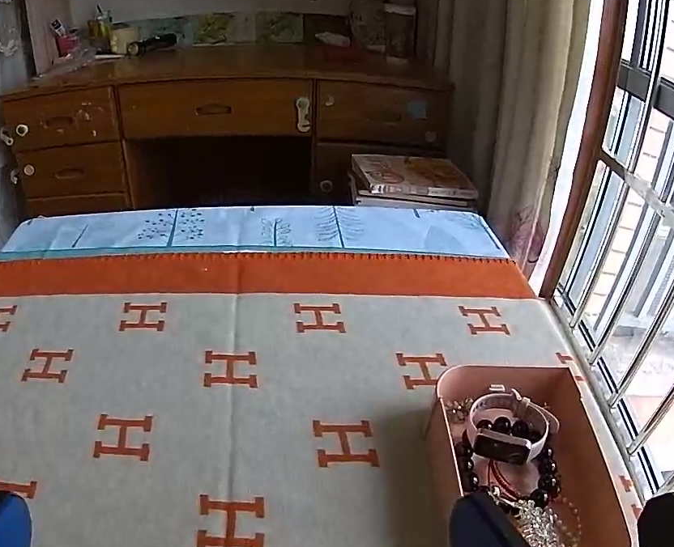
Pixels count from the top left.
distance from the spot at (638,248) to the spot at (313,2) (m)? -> 1.239 m.
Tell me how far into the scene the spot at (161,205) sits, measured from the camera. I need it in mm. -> 1489 mm.
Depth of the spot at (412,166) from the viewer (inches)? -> 44.0 in.
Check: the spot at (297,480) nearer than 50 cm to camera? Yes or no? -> Yes.
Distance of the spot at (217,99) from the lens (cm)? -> 117.9 cm.
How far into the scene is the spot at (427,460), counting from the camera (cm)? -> 36.3 cm.
